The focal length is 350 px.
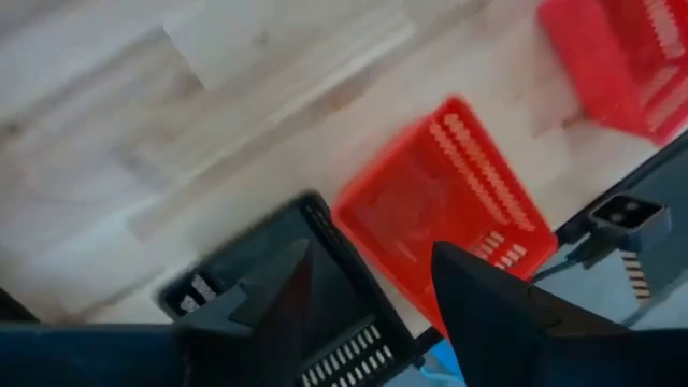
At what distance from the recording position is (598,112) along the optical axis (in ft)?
1.001

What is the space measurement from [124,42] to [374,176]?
0.186 m

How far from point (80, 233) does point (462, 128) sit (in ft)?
0.872

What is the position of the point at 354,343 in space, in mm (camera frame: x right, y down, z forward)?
(6, 117, 276)

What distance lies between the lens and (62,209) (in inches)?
8.78

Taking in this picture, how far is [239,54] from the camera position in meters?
0.231

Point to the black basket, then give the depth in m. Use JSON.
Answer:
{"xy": [342, 296], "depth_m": 0.276}

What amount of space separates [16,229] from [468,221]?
322mm

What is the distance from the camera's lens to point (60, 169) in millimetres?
218

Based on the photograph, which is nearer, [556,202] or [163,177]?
[163,177]

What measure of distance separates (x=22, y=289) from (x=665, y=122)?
51.0 cm

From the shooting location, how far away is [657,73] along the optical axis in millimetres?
328

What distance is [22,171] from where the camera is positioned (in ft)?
0.697

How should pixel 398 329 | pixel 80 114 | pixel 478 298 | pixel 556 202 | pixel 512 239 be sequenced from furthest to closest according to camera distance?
1. pixel 556 202
2. pixel 512 239
3. pixel 398 329
4. pixel 80 114
5. pixel 478 298

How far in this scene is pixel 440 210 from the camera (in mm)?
289

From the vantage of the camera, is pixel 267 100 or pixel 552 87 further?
pixel 552 87

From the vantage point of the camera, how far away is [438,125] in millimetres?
251

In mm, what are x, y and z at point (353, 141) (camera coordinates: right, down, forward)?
(5, -42, 267)
